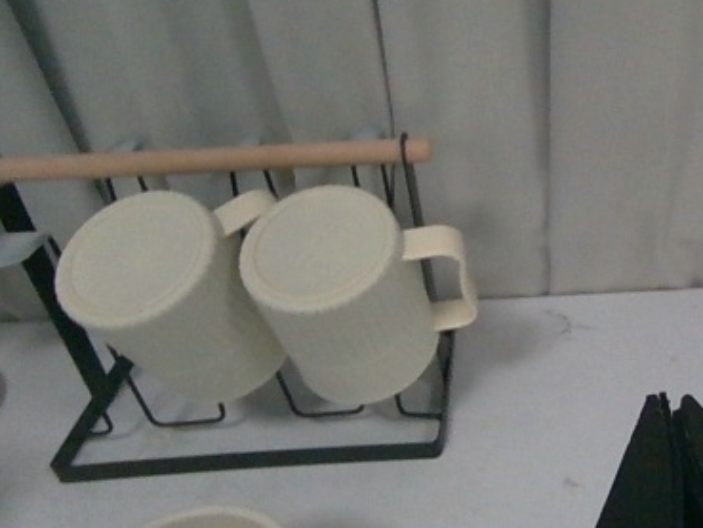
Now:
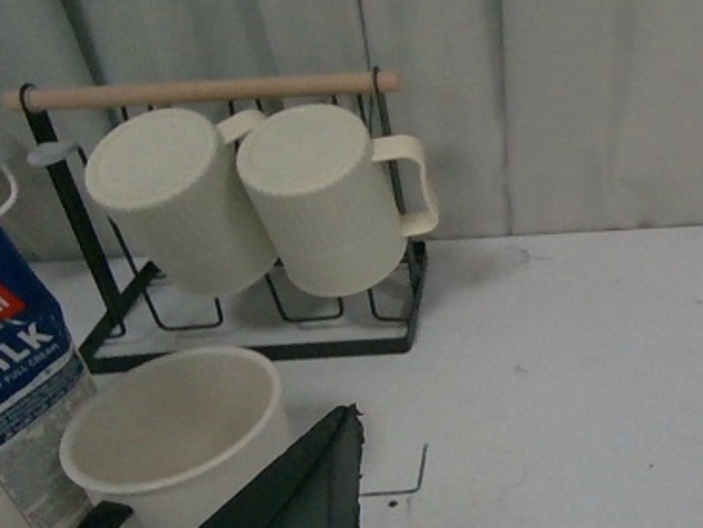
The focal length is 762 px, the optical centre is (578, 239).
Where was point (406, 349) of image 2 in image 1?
[437, 453]
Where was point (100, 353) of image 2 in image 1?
[80, 458]
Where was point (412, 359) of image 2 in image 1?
[444, 466]
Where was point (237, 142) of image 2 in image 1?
[240, 232]
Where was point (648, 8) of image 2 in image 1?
out of view
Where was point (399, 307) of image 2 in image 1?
[426, 394]
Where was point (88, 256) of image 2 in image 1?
[68, 341]
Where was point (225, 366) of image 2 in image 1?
out of view
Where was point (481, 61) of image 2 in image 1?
[523, 114]
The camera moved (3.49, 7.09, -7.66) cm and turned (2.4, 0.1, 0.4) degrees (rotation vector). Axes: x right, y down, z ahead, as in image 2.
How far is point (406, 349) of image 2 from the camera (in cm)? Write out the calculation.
Same point in image 1: (437, 453)
Lens distortion: small
Corrected for the turn = (437, 453) rotated by (-2.4, -0.1, -0.4) degrees = (435, 489)
Disparity in y = 489 − 349 = 140 px
Pixels from centre = 489 − 239 = 250 px
Depth = (focal length × move down − pixels from centre × move ahead) ÷ disparity = (762 × 7.09 − 250 × (-7.66)) ÷ 140 = (5402.58 − (-1915)) ÷ 140 = 7317.58 ÷ 140 = 52.3 cm
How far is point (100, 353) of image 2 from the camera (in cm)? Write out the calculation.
Same point in image 1: (80, 458)
Lens distortion: small
Corrected for the turn = (80, 458) rotated by (-2.4, -0.1, -0.4) degrees = (73, 497)
Disparity in y = 497 − 353 = 144 px
Pixels from centre = 497 − 239 = 258 px
Depth = (focal length × move down − pixels from centre × move ahead) ÷ disparity = (762 × 7.09 − 258 × (-7.66)) ÷ 144 = (5402.58 − (-1976.28)) ÷ 144 = 7378.86 ÷ 144 = 51.2 cm
